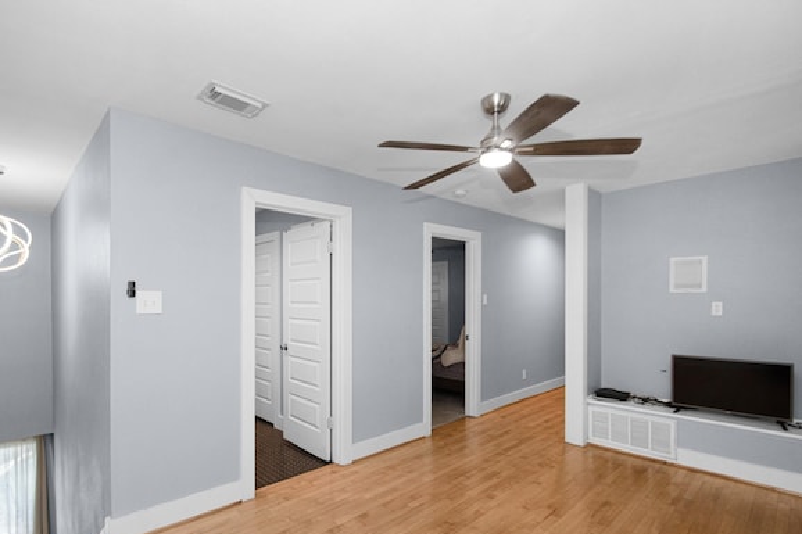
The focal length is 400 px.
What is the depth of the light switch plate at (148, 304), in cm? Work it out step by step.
Endpoints: (135, 302), (162, 302)
Actual span ≈ 17.2 cm
Apparent span = 162 − 135 = 27 px
Depth = focal length × actual span / apparent span = 400 × 17.2 / 27 = 254.8 cm
